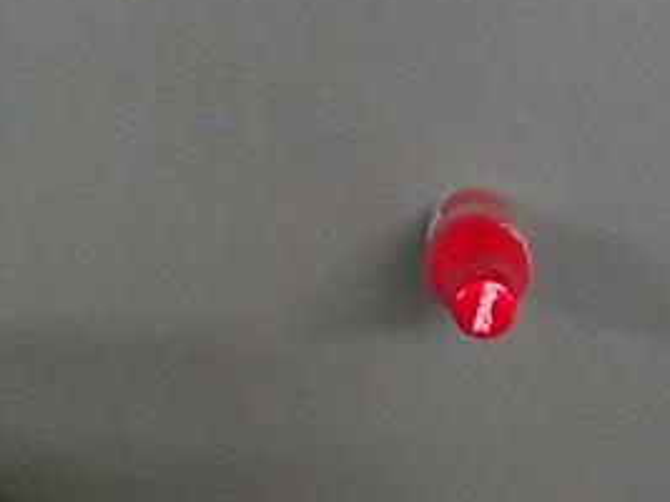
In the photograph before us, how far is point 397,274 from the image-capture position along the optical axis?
59.9 cm

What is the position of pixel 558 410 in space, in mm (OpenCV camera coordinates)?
(143, 102, 606)

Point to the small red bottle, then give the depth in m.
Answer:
(478,262), 0.434 m

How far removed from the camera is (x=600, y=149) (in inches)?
22.53

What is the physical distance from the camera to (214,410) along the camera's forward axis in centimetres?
62.7

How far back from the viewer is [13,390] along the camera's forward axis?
2.091 ft

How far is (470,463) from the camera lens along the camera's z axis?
24.36 inches

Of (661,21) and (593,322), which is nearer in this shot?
(661,21)

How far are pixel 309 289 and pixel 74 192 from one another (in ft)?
0.503

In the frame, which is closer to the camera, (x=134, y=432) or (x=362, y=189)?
(x=362, y=189)

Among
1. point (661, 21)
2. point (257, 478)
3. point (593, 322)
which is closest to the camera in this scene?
point (661, 21)

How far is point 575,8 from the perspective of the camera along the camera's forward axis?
1.832 feet

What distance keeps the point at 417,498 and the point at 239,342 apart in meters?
0.156

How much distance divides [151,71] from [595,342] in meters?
0.312

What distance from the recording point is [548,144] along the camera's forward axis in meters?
0.574

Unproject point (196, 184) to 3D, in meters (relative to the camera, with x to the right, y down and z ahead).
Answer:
(-0.082, -0.038, 0.599)

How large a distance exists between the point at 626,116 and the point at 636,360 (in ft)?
0.492

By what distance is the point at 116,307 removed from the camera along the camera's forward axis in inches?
24.40
